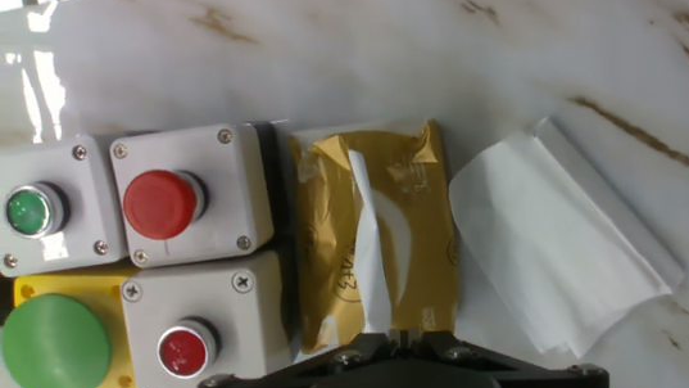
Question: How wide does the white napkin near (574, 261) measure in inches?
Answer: 3.7

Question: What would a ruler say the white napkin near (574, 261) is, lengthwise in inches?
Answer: 5.3

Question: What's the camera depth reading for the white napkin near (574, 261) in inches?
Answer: 14.2

